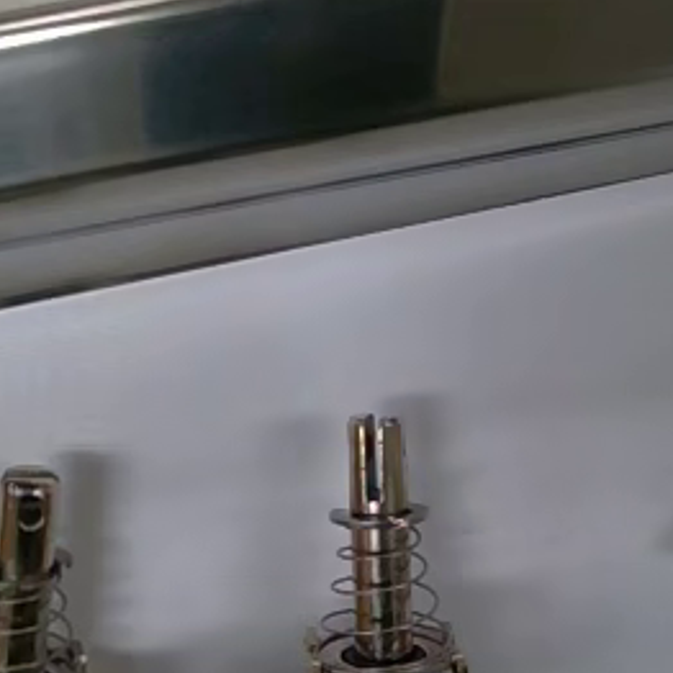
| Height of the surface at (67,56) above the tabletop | 1 inch. |
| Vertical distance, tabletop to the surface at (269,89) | 1 inch. |
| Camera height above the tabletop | 4 inches. |
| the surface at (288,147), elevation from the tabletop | 1 inch. |
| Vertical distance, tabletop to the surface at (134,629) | 0 inches. |
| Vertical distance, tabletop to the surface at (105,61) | 1 inch. |
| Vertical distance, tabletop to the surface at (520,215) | 0 inches. |
